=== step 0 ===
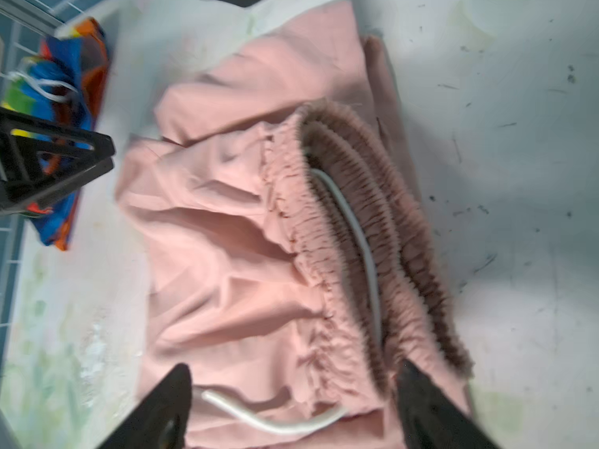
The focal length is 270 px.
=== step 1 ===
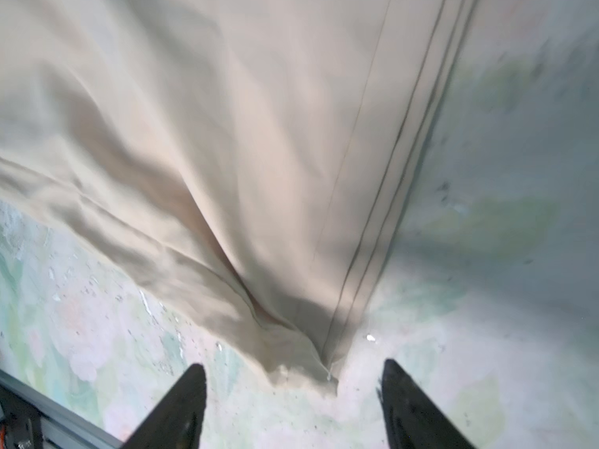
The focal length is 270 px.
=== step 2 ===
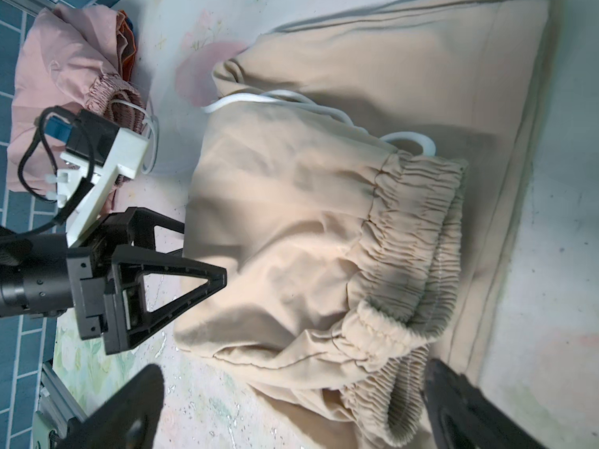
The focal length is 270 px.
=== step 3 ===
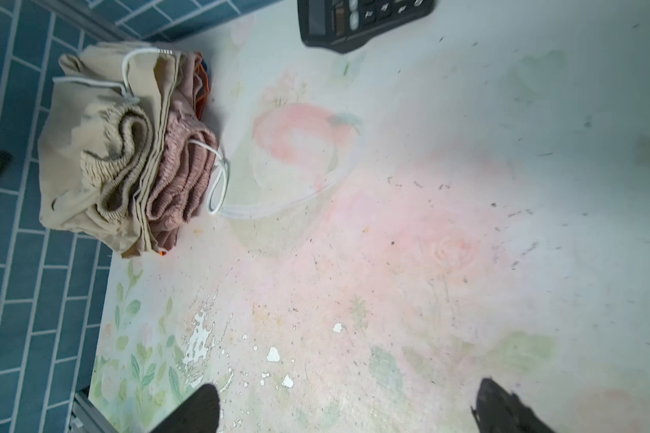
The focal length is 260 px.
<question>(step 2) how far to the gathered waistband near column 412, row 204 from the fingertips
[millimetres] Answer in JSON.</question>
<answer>{"result_mm": 108}</answer>
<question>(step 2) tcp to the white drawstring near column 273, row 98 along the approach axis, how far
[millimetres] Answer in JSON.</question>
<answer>{"result_mm": 172}</answer>
